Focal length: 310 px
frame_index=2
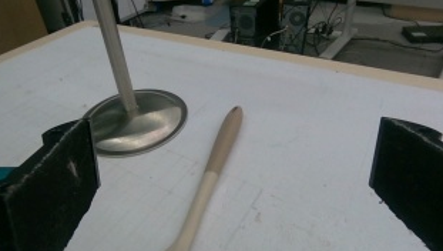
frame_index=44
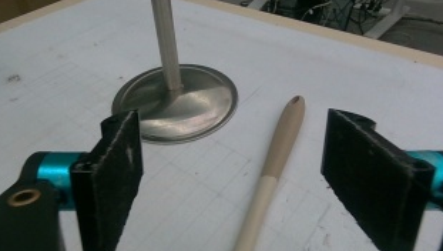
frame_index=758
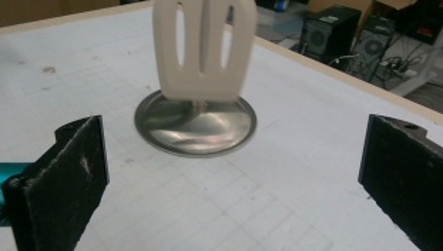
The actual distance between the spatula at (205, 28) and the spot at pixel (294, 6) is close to 311.8 cm.
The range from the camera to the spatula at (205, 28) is 28.8 cm.
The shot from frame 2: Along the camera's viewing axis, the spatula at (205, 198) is 29.2 cm out.
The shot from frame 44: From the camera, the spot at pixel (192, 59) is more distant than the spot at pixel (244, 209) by 17.6 cm.
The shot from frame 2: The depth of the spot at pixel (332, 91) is 43.1 cm.
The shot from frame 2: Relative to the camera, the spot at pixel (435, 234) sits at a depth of 7.5 cm.
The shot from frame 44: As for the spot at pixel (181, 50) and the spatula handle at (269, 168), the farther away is the spot at pixel (181, 50).
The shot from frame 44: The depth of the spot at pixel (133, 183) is 8.9 cm.
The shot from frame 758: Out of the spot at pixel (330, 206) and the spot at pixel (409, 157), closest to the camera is the spot at pixel (409, 157).
